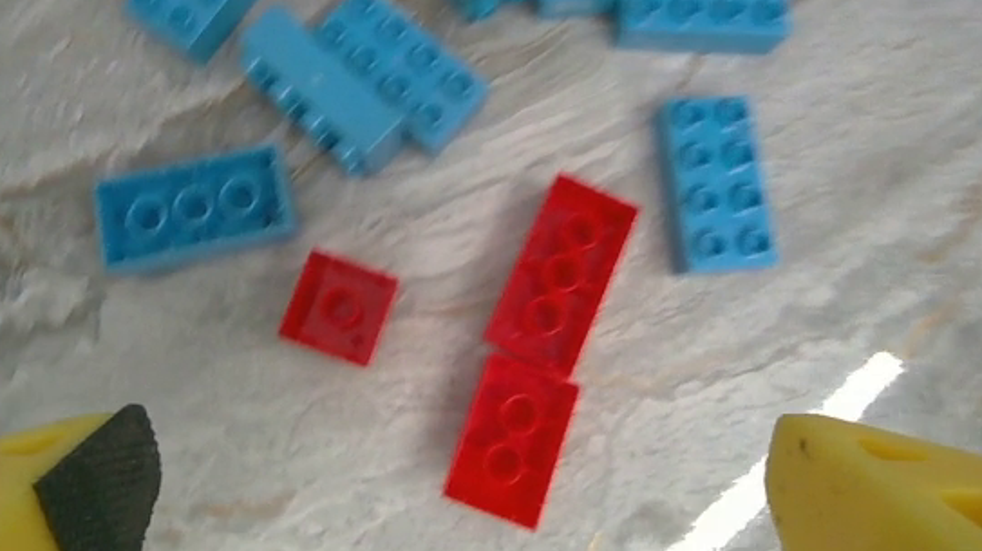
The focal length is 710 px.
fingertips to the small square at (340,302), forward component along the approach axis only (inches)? 5.1 inches
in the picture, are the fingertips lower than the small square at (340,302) yes
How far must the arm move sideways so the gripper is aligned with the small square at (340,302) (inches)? left: 1.5 inches
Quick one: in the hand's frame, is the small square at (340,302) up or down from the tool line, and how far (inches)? down: 2.6 inches
